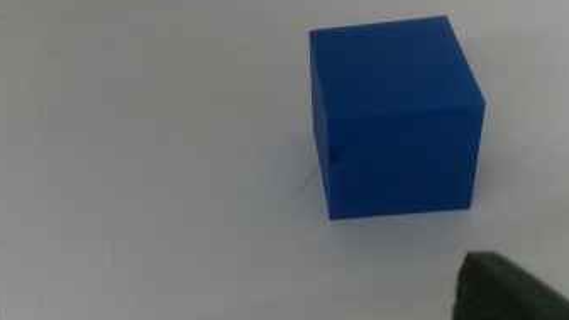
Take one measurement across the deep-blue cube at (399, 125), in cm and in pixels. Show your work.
Physical size: about 6.9 cm
Edges: (390, 22), (408, 213)
Size in the image = sqrt((408 - 390)^2 + (213 - 22)^2) = 192 px
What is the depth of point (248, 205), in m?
0.294
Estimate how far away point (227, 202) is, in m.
0.297
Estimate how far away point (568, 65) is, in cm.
32.7
